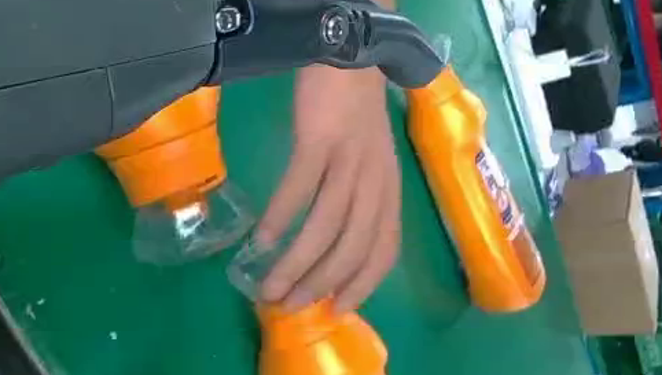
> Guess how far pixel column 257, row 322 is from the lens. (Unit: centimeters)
Relative to the camera, pixel column 257, row 322 sits at a depth of 38.6 centimeters.
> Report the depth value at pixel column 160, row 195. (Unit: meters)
In camera coordinates, pixel column 160, row 195 has a depth of 0.295 meters.
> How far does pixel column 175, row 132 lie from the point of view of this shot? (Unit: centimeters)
In this image, the depth of pixel column 175, row 132 is roughly 28.6 centimeters.
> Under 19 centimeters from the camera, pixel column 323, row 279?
No
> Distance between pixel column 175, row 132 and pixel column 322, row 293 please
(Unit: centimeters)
From pixel column 175, row 132 to pixel column 322, row 293 it is 12.6 centimeters.
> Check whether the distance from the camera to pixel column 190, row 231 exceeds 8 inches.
Yes
